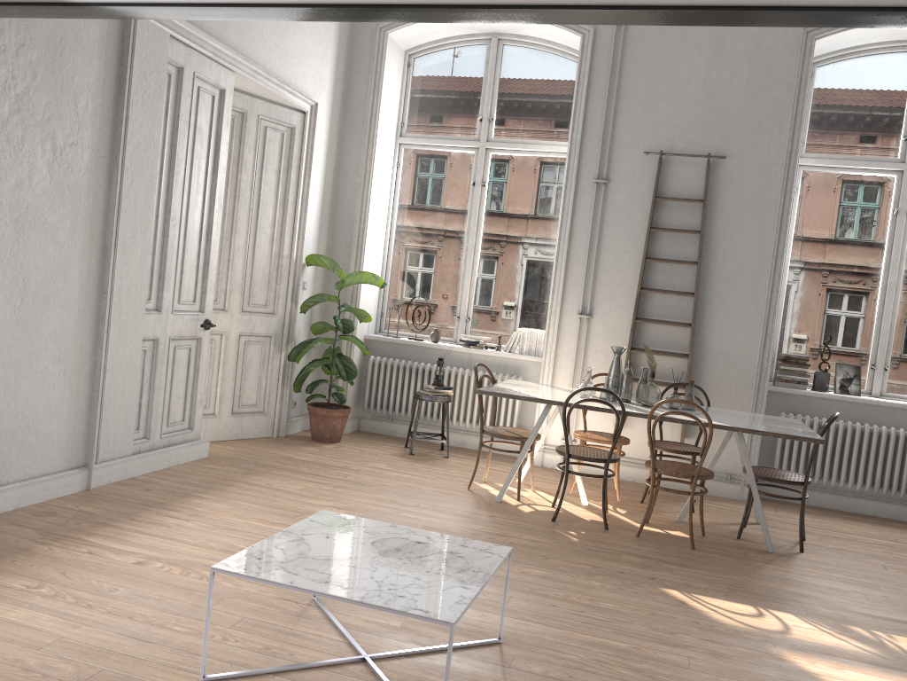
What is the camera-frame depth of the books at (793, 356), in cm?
666.5
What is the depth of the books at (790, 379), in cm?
665.7
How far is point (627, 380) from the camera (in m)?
5.61
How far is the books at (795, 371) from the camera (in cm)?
666.1
